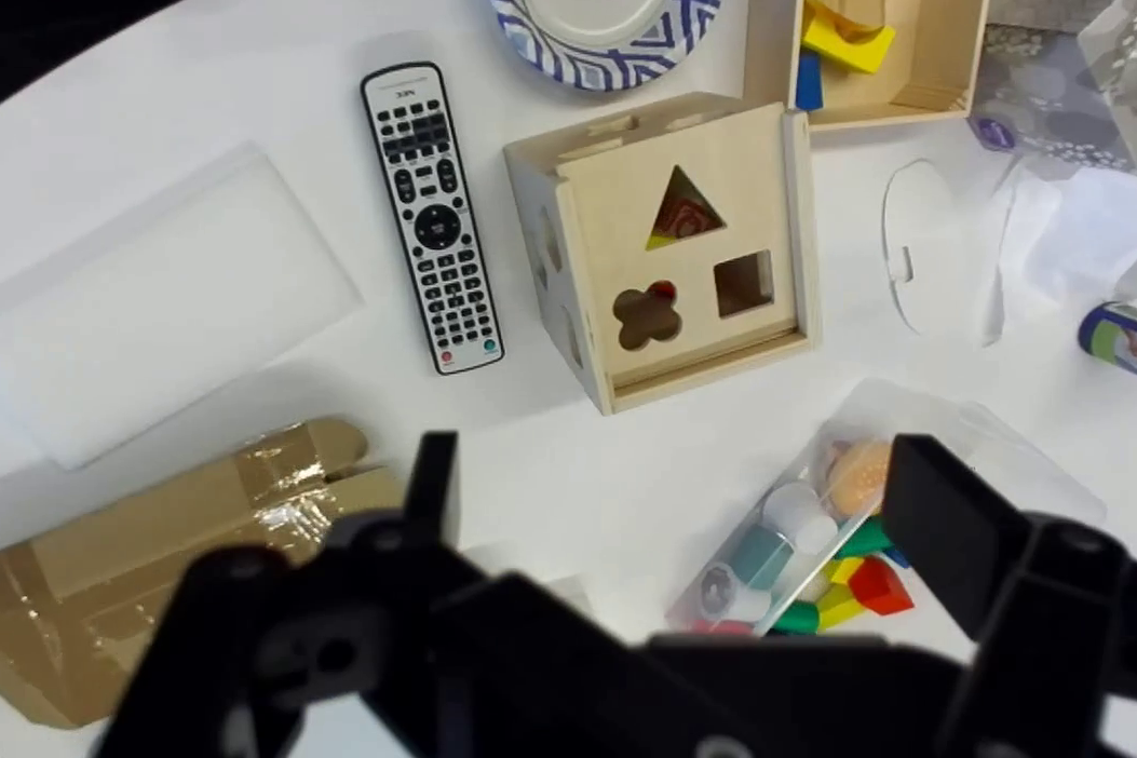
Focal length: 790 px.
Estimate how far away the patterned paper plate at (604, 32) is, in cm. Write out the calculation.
Physical size ≈ 12.3 cm
Edge pixels: (506, 36), (704, 36)
Apparent size = 704 − 506 = 198 px
Depth = focal length × physical size ÷ apparent size = 790 × 12.3 ÷ 198 = 49.1 cm
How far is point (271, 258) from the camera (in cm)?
52.0
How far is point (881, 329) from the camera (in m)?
0.649
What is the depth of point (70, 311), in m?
0.507
